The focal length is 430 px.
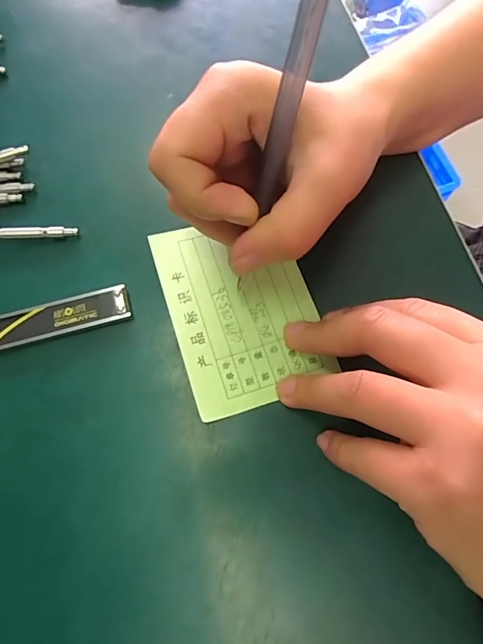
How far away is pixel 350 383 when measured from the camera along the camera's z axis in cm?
15.3

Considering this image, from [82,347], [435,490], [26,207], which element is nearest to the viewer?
[435,490]

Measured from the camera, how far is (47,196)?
23.0cm

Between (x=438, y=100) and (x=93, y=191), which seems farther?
(x=93, y=191)

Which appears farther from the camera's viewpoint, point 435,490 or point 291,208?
point 291,208

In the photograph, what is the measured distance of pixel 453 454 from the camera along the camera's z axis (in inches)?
4.97

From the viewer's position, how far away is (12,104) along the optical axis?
0.254 metres

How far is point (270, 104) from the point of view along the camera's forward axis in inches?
6.34

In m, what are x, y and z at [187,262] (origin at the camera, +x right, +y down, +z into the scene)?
(-0.027, -0.029, 0.213)

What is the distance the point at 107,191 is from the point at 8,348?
0.098 meters

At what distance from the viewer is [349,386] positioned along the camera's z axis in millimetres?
153

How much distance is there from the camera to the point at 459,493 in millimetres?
122

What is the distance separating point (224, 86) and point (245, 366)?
4.46 inches

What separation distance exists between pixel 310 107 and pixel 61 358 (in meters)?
0.152

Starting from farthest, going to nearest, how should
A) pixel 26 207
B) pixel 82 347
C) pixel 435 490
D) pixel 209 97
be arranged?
pixel 26 207, pixel 82 347, pixel 209 97, pixel 435 490

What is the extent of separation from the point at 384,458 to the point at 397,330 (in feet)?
0.145

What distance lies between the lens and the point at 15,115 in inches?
9.91

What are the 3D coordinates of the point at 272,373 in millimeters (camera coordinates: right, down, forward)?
(14, 23, 197)

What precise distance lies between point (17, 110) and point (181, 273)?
14.8cm

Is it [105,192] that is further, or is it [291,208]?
[105,192]

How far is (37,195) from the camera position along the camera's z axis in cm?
22.9

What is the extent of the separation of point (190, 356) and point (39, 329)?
0.228 ft

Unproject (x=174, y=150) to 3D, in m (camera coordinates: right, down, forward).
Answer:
(-0.024, -0.061, 0.155)
